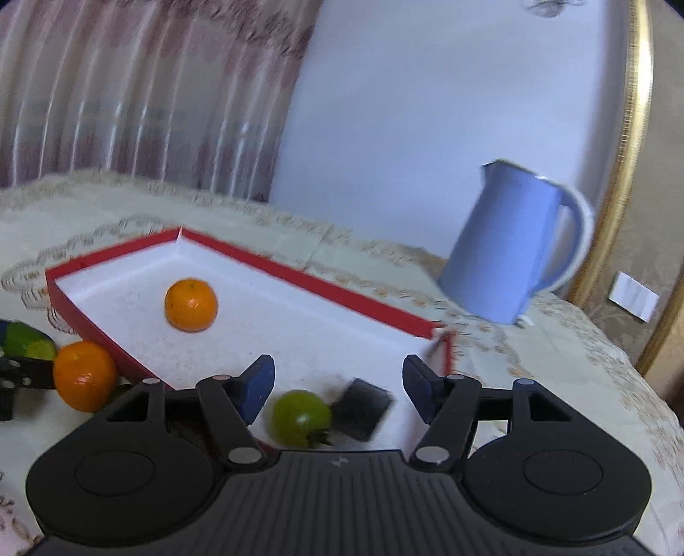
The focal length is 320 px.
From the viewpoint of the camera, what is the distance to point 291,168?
127.0 cm

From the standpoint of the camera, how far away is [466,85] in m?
0.851

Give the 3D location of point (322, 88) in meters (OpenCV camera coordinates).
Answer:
(-0.069, -0.789, 1.106)

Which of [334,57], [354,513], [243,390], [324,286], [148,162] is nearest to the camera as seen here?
[354,513]

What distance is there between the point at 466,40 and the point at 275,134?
2.826 ft

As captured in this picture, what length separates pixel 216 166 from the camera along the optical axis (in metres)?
1.130

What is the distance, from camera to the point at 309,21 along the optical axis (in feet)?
3.364

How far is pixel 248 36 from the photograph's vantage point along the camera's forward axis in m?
0.925

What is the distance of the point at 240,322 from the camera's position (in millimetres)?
268

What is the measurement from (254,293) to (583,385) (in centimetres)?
43.4

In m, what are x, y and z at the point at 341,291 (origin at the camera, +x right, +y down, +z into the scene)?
(0.001, 0.006, 0.309)

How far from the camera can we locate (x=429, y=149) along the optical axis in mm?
988

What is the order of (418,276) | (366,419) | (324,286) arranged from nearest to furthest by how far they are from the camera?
(366,419), (324,286), (418,276)

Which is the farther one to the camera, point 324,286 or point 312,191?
point 312,191

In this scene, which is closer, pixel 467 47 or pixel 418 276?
pixel 418 276

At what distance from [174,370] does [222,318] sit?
0.251 ft

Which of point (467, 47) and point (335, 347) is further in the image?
point (467, 47)

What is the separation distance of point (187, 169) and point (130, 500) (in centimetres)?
114.8

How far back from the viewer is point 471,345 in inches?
13.64

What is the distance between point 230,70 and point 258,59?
13.9 cm

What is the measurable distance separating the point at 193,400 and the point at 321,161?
1233 mm

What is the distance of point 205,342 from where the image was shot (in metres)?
0.232

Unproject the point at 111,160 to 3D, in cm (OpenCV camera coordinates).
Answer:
(-70.0, -38.5, 74.1)
